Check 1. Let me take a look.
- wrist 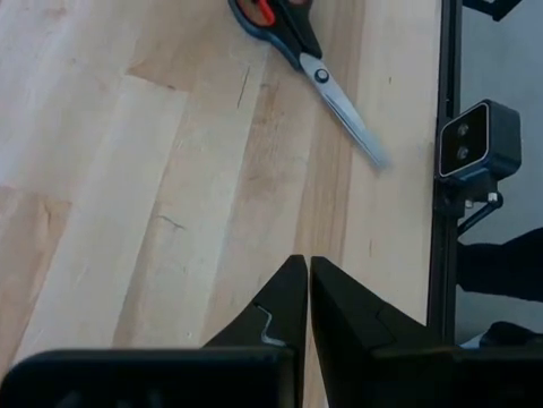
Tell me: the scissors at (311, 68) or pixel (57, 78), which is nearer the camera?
Pixel (57, 78) is in front.
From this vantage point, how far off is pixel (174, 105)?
Estimated at 10 inches.
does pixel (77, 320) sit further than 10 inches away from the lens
No.
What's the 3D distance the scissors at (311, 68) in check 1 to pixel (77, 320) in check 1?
Looks like 9 inches.
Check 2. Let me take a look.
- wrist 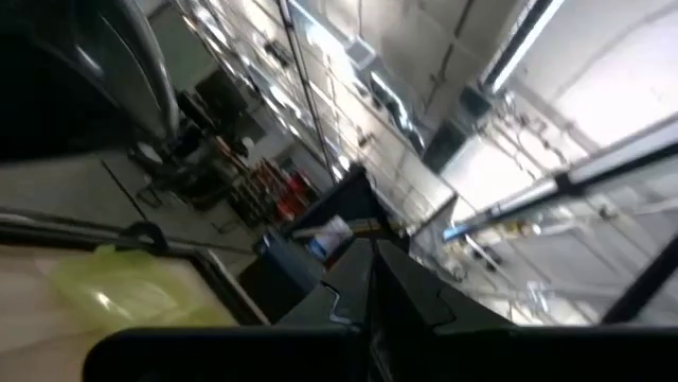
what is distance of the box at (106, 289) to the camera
20 inches, roughly.
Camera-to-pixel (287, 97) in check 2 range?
It's roughly 204 inches from the lens.
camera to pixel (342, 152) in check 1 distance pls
Estimated at 10 inches.
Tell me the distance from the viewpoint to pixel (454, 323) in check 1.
Approximately 10 inches.
